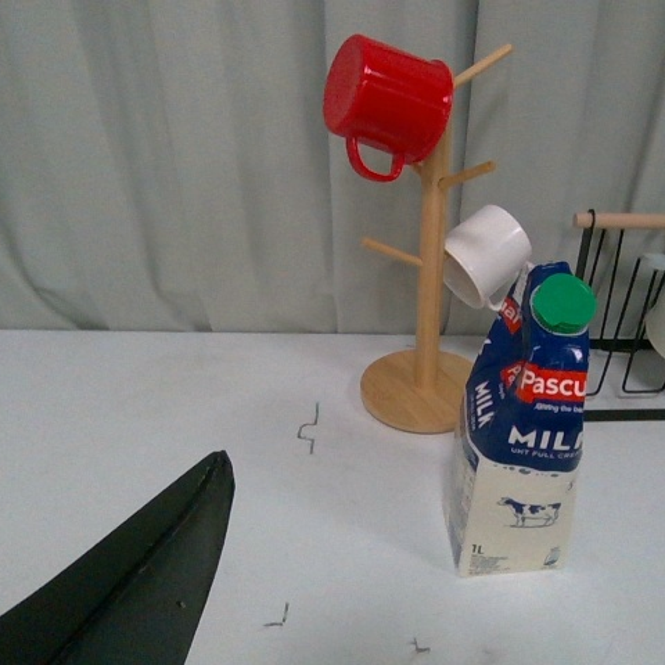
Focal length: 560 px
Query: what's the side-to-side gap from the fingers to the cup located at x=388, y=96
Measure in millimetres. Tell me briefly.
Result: About 15 mm left.
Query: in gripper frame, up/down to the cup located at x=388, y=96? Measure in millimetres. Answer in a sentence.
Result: It's 28 mm up.
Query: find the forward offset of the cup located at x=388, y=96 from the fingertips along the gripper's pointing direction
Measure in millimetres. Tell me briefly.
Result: 311 mm forward.
